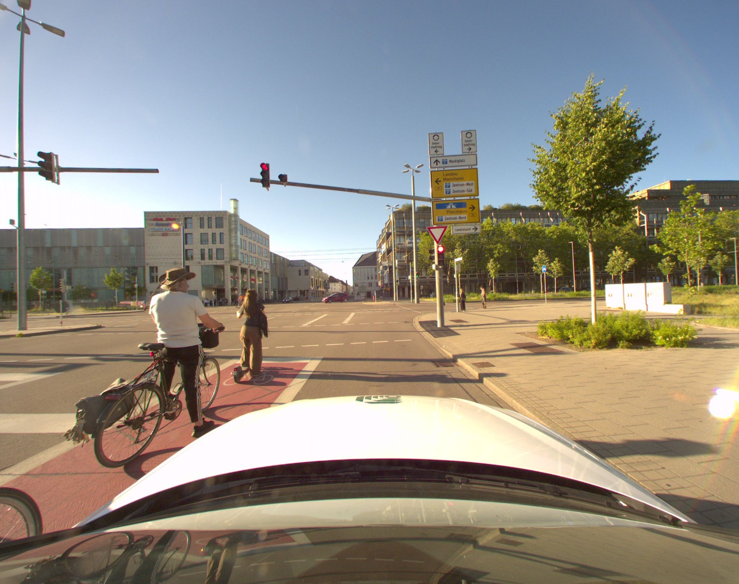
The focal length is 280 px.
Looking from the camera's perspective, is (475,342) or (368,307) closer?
(475,342)

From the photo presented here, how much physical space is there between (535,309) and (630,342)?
11370mm

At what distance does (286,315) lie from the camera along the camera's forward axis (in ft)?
63.4

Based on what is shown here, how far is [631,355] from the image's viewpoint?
212 inches

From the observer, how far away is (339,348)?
7.56 m

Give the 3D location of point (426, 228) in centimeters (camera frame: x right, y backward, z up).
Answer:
(215, -1133, 249)

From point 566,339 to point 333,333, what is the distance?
7043 millimetres

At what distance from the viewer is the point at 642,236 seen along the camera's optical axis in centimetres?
6046

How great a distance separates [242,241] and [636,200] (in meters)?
74.7

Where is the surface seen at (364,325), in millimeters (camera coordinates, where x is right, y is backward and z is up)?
(-455, -12341, -1558)

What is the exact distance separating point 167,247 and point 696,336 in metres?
76.5

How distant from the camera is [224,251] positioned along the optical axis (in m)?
61.6

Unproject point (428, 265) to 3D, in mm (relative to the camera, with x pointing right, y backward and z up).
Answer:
(11323, -58639, 5263)

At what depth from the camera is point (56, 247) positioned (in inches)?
2315

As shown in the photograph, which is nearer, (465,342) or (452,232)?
(465,342)

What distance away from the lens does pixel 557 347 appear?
250 inches

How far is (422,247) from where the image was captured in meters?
57.2

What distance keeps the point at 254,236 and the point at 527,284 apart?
77727mm

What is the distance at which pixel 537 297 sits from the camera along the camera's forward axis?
30.6 meters

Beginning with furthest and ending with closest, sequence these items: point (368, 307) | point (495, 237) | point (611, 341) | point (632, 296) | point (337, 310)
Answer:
point (495, 237) → point (368, 307) → point (337, 310) → point (632, 296) → point (611, 341)

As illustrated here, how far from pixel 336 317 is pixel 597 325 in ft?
40.6

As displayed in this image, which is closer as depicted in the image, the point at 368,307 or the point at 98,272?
the point at 368,307

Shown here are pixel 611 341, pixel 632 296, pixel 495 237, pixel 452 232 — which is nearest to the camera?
pixel 611 341
